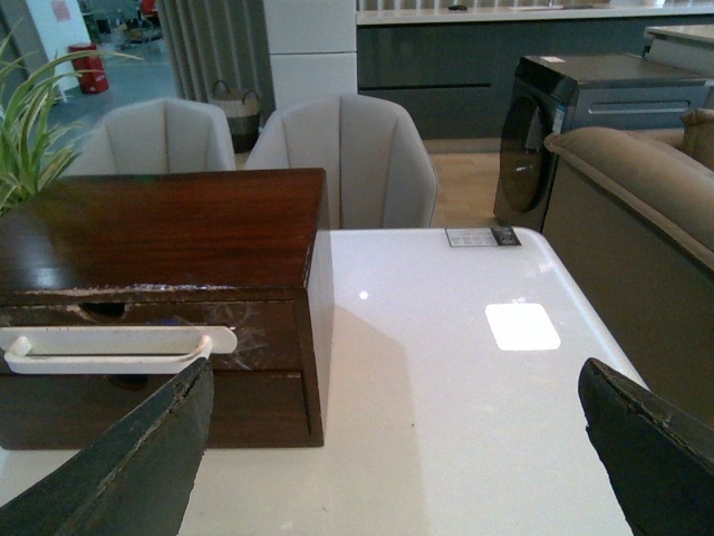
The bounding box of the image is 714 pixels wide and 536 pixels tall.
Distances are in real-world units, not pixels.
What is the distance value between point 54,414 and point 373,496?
323 millimetres

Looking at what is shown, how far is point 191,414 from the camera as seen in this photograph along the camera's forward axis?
8.7 centimetres

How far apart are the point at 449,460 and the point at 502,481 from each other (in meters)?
0.056

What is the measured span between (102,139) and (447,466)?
1106mm

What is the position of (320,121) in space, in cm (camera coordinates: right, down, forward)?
(-9.6, -39.8, 116.0)

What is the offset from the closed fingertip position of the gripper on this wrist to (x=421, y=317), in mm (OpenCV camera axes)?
(88, 44, 569)

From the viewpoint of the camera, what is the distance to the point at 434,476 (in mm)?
451

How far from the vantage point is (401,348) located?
613 millimetres

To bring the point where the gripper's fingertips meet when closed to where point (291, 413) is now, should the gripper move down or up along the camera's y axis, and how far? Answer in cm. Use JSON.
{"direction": "down", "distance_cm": 11.3}

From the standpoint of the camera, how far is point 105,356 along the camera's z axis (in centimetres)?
35.2

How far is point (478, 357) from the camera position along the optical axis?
0.598 m

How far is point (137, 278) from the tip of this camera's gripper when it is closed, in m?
0.325

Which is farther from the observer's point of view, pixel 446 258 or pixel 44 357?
pixel 446 258

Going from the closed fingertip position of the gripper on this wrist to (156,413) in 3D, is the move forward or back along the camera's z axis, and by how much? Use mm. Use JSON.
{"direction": "back", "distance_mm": 22}

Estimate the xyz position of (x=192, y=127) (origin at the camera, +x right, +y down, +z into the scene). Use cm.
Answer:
(-41.7, -36.8, 112.0)

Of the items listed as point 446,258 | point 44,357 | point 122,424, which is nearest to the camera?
point 122,424

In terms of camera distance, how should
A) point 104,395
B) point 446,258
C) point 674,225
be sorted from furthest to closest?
point 674,225 > point 446,258 > point 104,395

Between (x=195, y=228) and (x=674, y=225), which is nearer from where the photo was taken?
(x=195, y=228)

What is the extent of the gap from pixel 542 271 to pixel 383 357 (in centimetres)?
35.4

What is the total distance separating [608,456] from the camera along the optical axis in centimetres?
8.9

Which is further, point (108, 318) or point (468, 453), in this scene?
point (468, 453)

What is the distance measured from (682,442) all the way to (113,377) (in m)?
0.435

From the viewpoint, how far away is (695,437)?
0.240 feet

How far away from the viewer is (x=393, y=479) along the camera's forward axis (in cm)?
44.7

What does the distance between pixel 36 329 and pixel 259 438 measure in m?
0.224

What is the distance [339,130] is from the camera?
117.8 centimetres

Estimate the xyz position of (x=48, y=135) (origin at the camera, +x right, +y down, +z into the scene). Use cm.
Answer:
(-49.2, -21.9, 70.1)
